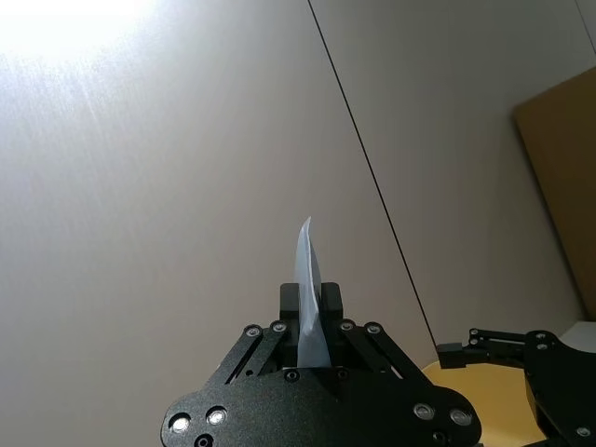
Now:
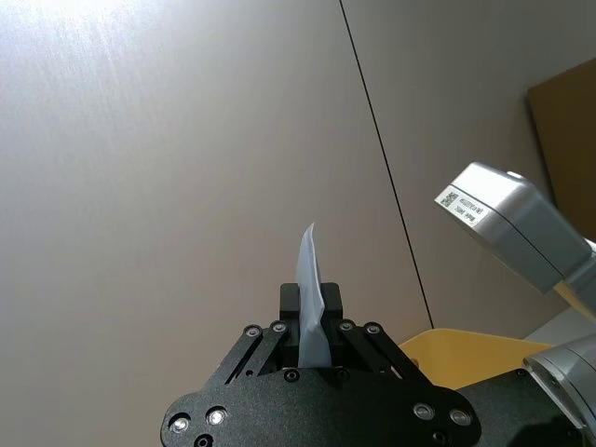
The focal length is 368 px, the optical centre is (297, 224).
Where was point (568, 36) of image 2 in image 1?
[546, 54]
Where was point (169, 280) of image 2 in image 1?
[164, 335]
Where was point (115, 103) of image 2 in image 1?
[99, 156]
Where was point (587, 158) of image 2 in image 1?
[578, 173]
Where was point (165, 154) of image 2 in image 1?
[153, 203]
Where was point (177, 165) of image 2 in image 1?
[166, 214]
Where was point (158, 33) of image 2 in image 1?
[141, 81]
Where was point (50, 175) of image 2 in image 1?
[34, 235]
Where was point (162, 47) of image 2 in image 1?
[145, 95]
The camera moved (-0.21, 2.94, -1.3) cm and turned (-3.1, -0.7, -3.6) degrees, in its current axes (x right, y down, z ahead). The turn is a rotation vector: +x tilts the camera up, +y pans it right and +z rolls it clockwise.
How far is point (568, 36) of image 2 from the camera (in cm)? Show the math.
Same point in image 1: (546, 54)
Lens distortion: small
Corrected for the turn = (546, 54) rotated by (3.1, 0.7, 3.6) degrees = (570, 44)
Parallax in y = 44 - 36 = 8 px, too small to triangulate
Depth ≈ 93.2 cm
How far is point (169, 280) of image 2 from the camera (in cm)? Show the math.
Same point in image 1: (164, 335)
Lens distortion: small
Corrected for the turn = (164, 335) rotated by (3.1, 0.7, 3.6) degrees = (165, 305)
Parallax in y = 305 - 280 = 25 px
Pixels from centre = 305 - 224 = 81 px
Depth = (focal length · move down - pixels from centre · move ahead) / parallax = (368 · 2.94 - 81 · (-1.3)) / 25 = (1081.92 - (-105.3)) / 25 = 1187.22 / 25 = 47.5 cm
